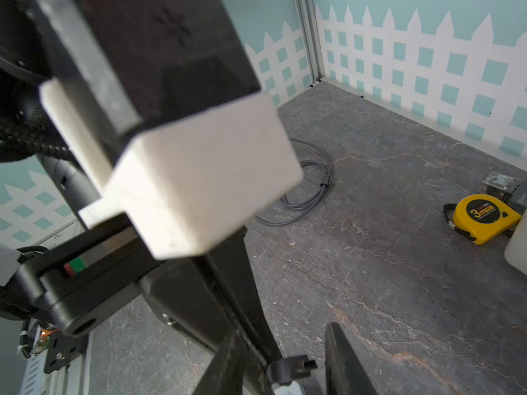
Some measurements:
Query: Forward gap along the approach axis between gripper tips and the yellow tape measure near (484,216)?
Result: Roughly 21.1cm ahead of the tips.
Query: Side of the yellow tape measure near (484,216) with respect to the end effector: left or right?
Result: I'm going with right.
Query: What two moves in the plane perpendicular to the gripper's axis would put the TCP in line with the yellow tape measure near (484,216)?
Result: The gripper should go 25.6cm to the right and 5.5cm down.
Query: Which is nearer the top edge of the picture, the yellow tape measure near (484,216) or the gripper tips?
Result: The yellow tape measure near (484,216) is nearer the top of the picture than the gripper tips.
